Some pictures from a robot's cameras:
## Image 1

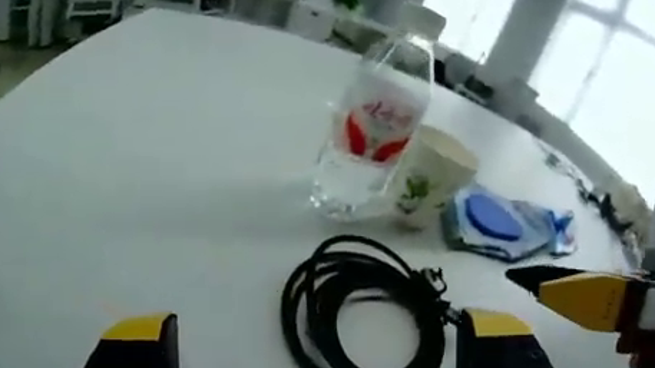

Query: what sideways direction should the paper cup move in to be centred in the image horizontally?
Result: left
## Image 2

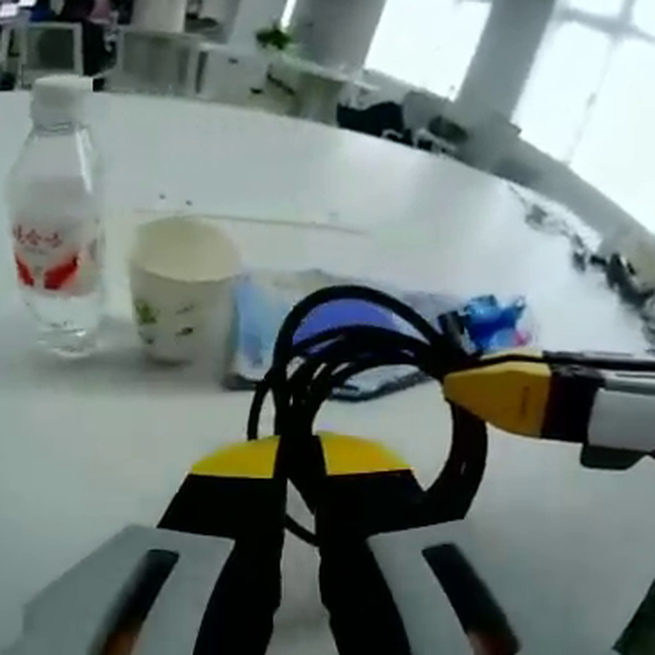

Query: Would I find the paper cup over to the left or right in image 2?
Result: left
